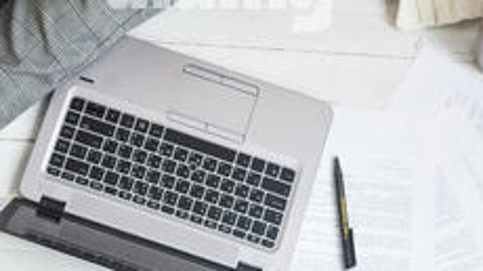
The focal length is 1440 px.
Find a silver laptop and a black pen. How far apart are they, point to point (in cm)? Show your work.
Silver laptop: pixel (173, 173), depth ≈ 184.3 cm
Black pen: pixel (343, 219), depth ≈ 186.6 cm
Gap in the image plane ≈ 22.8 cm
Depth gap = 186.6 − 184.3 = 2.3 cm
Distance = √(gap in the image plane² + depth gap²) = √(22.8² + 2.3²) = 22.9 cm
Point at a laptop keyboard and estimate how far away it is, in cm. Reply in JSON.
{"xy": [173, 173], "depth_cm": 184.3}
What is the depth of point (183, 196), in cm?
183.5
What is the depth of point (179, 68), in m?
1.905
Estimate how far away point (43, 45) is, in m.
1.795
